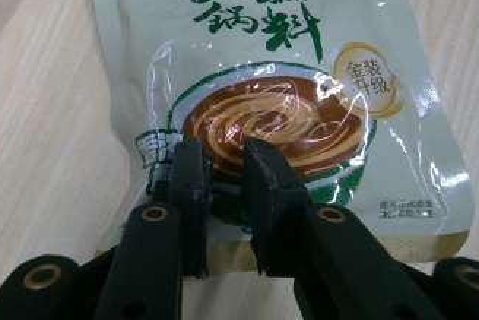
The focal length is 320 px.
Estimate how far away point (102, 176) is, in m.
0.118
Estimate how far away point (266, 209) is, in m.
0.071
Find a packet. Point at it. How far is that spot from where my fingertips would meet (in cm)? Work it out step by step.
Where the fingertips would meet: at (224, 162), depth ≈ 11.2 cm
Packet: at (272, 54), depth ≈ 9.3 cm
Ahead = object depth - fingertip depth = 9.3 - 11.2 = -1.9 cm
Right of the fingertips ≈ 1.2 cm
Down from the fingertips ≈ -3.3 cm
Total distance = √(ahead² + right² + down²) = √((-1.9)² + 1.2² + (-3.3)²) = 4.0 cm
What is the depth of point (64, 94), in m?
0.126
